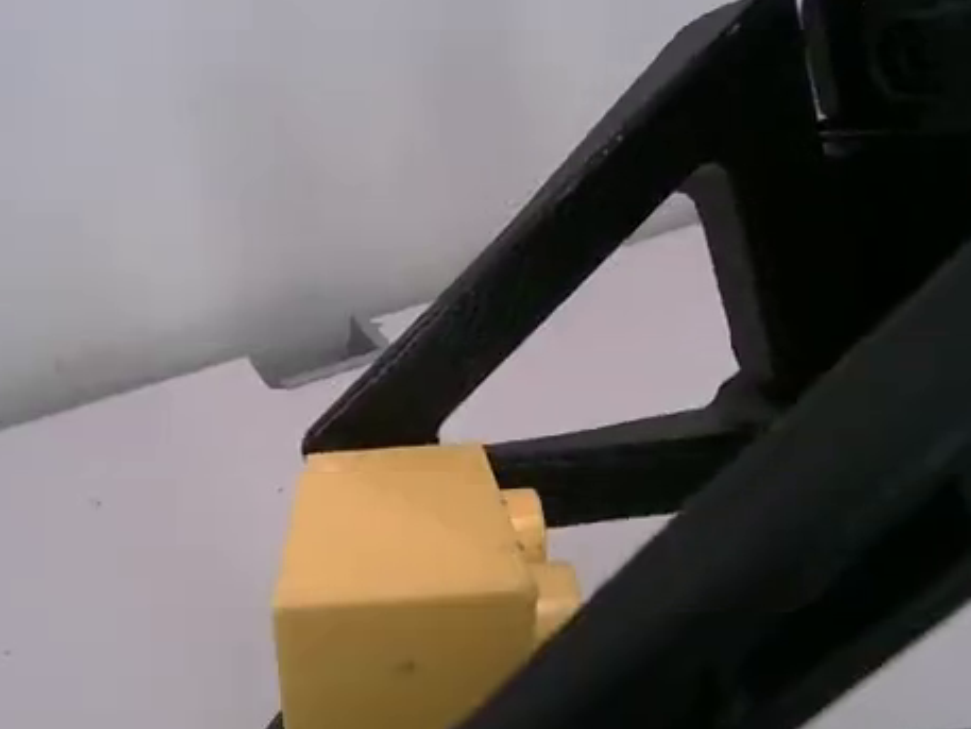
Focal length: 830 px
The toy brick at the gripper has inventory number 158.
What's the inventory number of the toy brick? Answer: 158
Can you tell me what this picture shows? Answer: A black gripper is around a yellow toy brick with round studs, above a pale surface with a whitish wall or backdrop behind it.
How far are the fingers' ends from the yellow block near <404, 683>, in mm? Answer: It's 32 millimeters.
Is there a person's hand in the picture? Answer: No, there isn't.
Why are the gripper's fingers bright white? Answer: They aren't; they're black.
